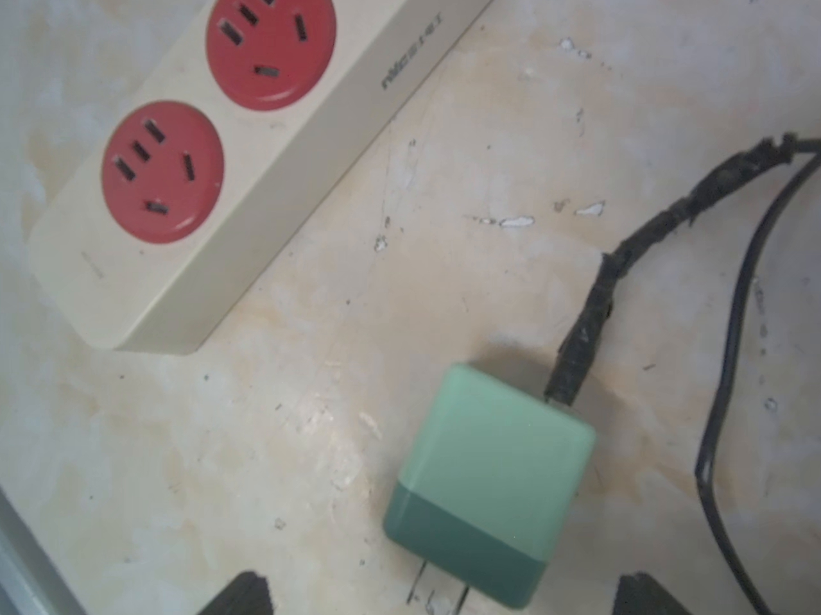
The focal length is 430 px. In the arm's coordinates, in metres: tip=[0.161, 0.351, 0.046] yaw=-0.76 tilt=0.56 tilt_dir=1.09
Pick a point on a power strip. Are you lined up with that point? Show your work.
Power strip: pixel (170, 220)
Going straight down, the gripper lands at: (453, 565)
Error right in the picture: about -0.078 m
Error up in the picture: about 0.080 m
Picture right, in the arm's axes = (cos(yaw), sin(yaw)) = (cos(-0.76), sin(-0.76)) = (0.725, -0.689)
Picture up, in the arm's axes = (-sin(yaw), cos(yaw)) = (0.689, 0.725)
Move = error right * picture right + error up * picture up = -0.078 * (0.725, -0.689) + 0.080 * (0.689, 0.725) = (-0.001, 0.112) m
Goal = tip + move = (0.161, 0.351) + (-0.001, 0.112) = (0.160, 0.463) m
Length of the move = sqrt((-0.001)^2 + 0.112^2) = 0.112 m
Lined up (within 0.02 m)? 0.112 >= 0.02, so no
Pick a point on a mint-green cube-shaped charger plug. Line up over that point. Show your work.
Mint-green cube-shaped charger plug: pixel (491, 474)
Going straight down, the gripper lands at: (453, 565)
Error right in the picture: about 0.009 m
Error up in the picture: about 0.020 m
Picture right, in the arm's axes = (cos(yaw), sin(yaw)) = (cos(-0.76), sin(-0.76)) = (0.725, -0.689)
Picture up, in the arm's axes = (-sin(yaw), cos(yaw)) = (0.689, 0.725)
Move = error right * picture right + error up * picture up = 0.009 * (0.725, -0.689) + 0.020 * (0.689, 0.725) = (0.020, 0.008) m
Goal = tip + move = (0.161, 0.351) + (0.020, 0.008) = (0.181, 0.359) m
Length of the move = sqrt(0.020^2 + 0.008^2) = 0.022 m
Already lined up (within 0.02 m)? 0.022 >= 0.02, so no
